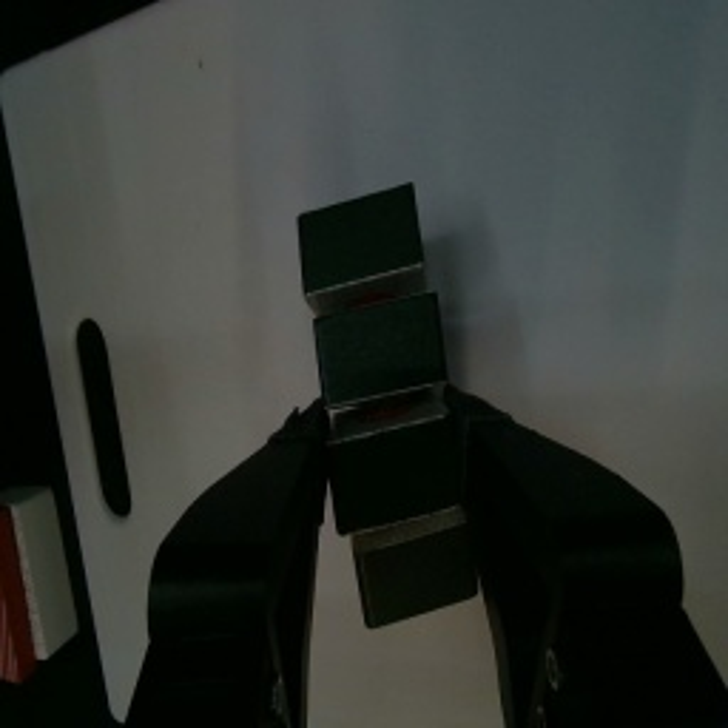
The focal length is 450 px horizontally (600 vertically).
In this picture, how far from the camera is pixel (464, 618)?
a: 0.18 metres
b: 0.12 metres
a
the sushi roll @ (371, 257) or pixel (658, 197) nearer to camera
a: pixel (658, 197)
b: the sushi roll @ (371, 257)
b
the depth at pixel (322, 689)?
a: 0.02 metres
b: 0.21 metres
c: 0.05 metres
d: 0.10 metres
b
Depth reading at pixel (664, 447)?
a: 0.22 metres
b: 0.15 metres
b
